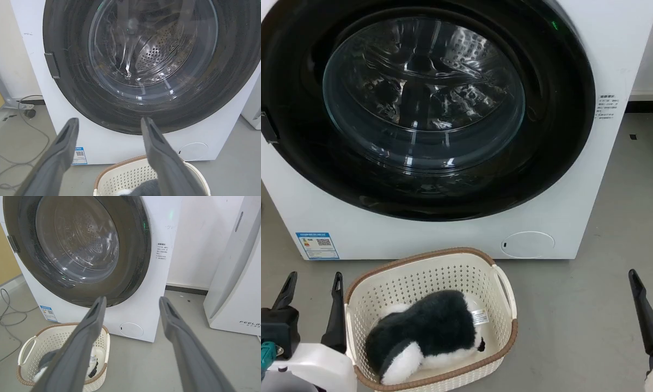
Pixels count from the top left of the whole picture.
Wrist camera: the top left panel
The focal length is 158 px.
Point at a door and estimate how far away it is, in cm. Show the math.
Pixel: (76, 64)
Edge pixels: (48, 67), (256, 67)
Apparent size = 256 - 48 = 208 px
Physical size ~ 47.8 cm
Distance from the camera = focal length * physical size / apparent size = 158 * 47.8 / 208 = 36.3 cm
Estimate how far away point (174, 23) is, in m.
0.384
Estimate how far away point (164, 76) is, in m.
0.463
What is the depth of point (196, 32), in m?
0.385
